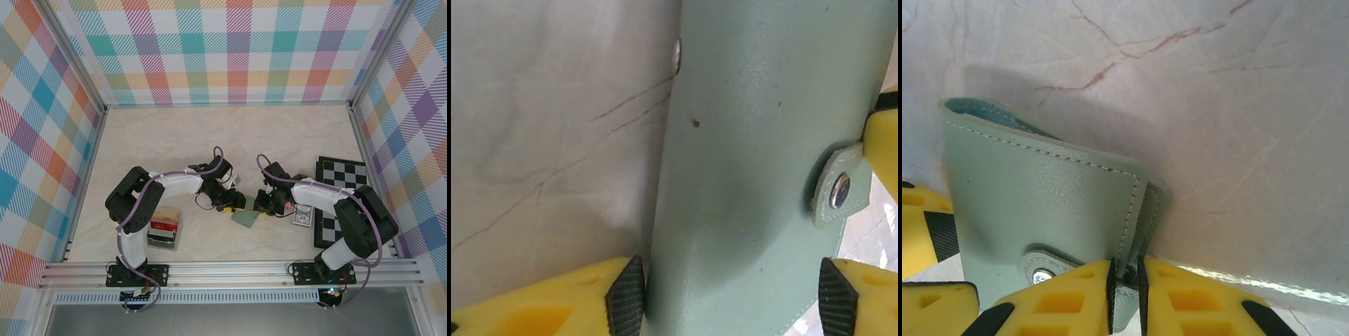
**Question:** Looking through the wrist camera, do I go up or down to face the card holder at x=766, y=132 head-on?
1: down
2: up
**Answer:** 2: up

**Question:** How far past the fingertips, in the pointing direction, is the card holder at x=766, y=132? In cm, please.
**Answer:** 0.5 cm

